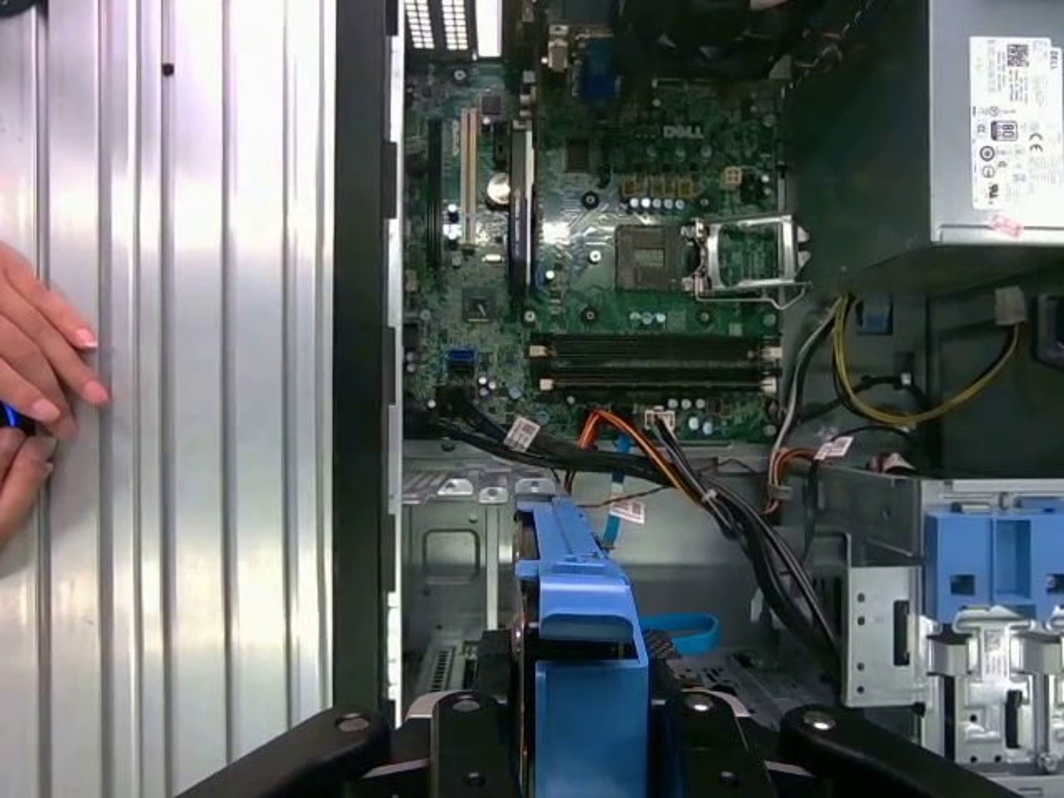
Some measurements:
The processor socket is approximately 4.4 cm in width.
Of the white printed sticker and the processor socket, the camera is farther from the processor socket.
